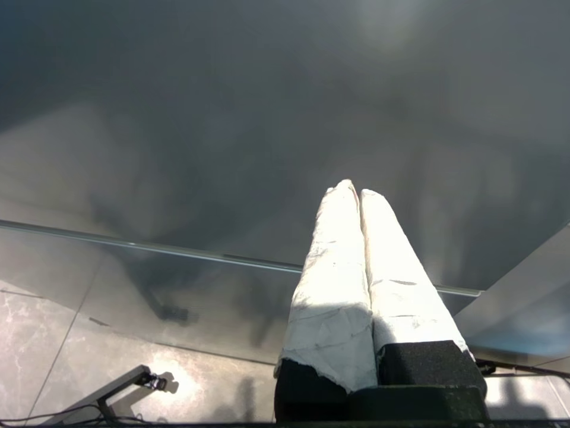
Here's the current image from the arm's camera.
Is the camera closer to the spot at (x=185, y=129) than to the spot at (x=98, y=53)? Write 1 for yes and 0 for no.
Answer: 0
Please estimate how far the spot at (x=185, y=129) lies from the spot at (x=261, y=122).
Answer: I'd say 42 millimeters.
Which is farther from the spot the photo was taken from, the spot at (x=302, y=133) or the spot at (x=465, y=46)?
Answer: Looks like the spot at (x=302, y=133).
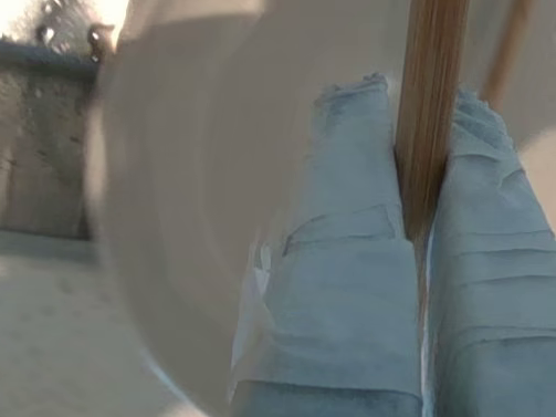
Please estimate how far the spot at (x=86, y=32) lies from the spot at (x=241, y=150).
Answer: I'd say 56 millimeters.
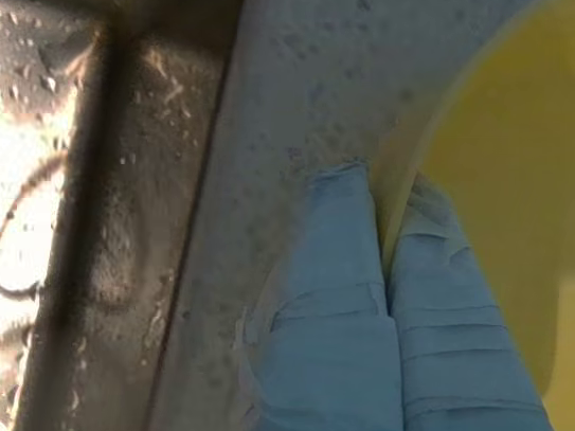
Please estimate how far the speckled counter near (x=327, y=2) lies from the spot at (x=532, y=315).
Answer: I'd say 97 millimeters.
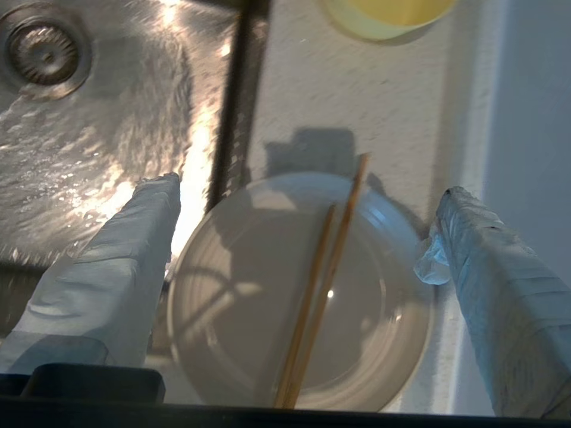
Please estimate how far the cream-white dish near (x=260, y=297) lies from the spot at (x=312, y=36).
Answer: I'd say 221 millimeters.
